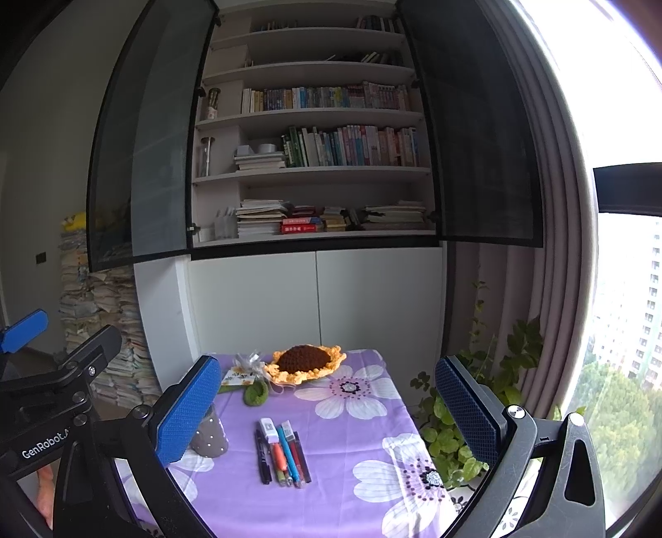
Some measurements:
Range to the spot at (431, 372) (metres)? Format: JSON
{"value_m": 1.084}
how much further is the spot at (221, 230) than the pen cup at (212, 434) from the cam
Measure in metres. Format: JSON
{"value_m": 0.606}
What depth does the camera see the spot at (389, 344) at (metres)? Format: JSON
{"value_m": 1.042}
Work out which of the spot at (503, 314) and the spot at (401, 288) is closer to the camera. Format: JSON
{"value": "spot at (503, 314)"}
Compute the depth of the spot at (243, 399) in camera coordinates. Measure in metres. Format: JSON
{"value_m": 0.545}
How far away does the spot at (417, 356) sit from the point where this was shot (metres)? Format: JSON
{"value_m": 1.064}
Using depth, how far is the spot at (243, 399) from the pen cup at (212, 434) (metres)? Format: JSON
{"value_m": 0.199}
